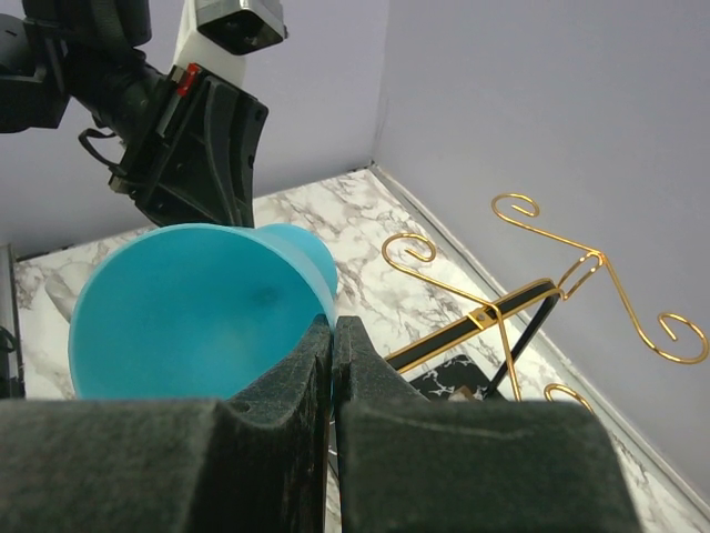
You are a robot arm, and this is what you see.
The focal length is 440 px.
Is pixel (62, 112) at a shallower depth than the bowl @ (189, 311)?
no
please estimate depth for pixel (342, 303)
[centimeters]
73.7 centimeters
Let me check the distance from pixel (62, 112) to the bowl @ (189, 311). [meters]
0.243 meters
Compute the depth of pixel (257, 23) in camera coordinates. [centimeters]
26.1 centimeters
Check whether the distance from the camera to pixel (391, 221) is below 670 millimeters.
no
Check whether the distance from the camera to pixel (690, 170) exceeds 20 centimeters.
yes
